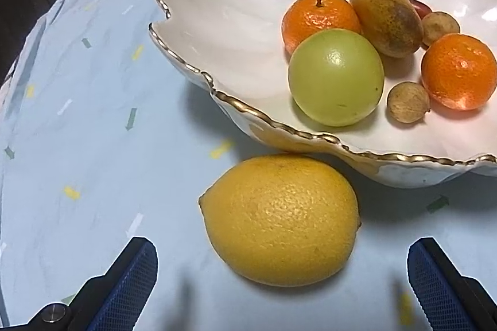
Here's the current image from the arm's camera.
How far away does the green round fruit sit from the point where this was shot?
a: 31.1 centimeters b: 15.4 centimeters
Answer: b
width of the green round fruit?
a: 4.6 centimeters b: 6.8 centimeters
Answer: a
